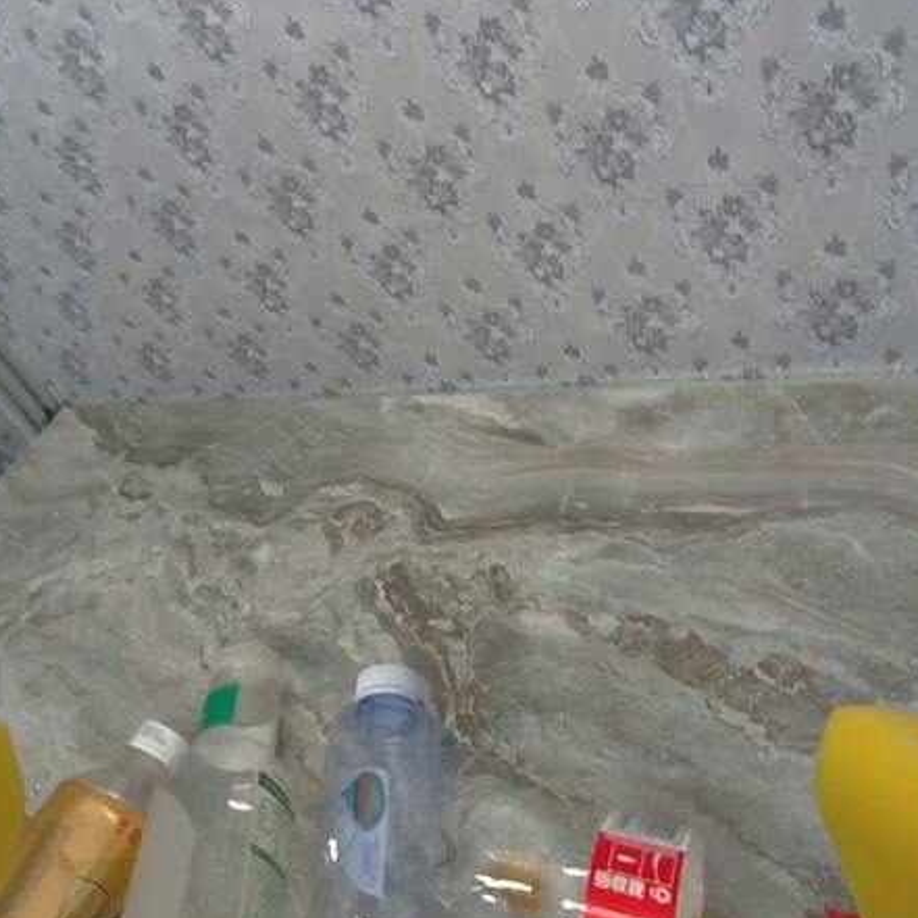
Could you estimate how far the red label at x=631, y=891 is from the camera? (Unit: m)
~0.279 meters
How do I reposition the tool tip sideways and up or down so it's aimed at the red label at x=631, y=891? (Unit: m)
Right by 0.076 meters / down by 0.187 meters
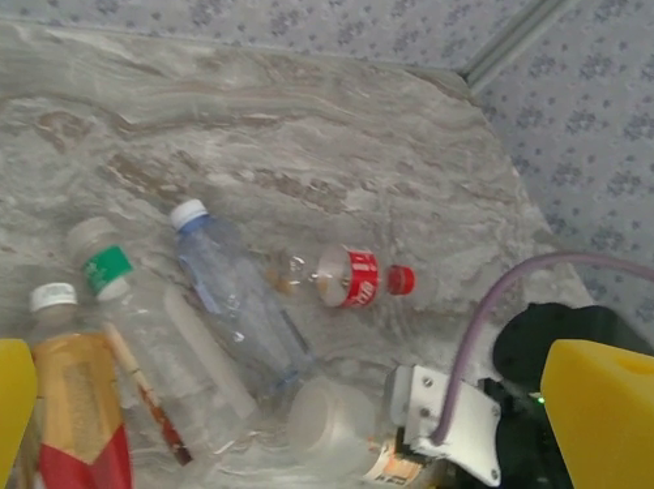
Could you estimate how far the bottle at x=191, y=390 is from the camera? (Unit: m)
~0.376 meters
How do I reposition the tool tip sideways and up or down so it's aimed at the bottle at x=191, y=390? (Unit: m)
Left by 0.069 meters / down by 0.233 meters
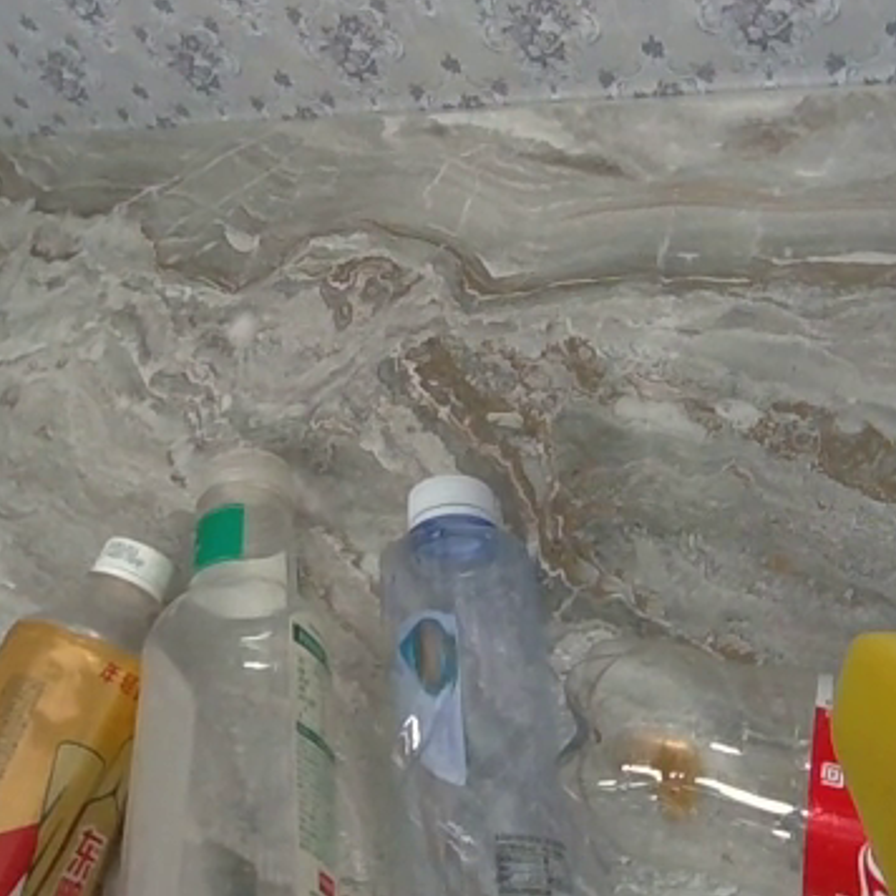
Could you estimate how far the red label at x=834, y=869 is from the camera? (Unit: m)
~0.238 meters
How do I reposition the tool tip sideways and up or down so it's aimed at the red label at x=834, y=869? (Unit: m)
Right by 0.120 meters / down by 0.152 meters
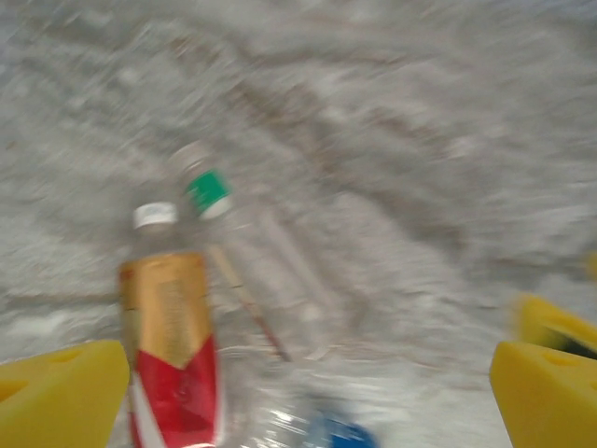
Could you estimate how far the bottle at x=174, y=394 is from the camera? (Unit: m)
~0.243 meters
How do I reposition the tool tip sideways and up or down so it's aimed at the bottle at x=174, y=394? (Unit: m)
Left by 0.088 meters / down by 0.135 meters
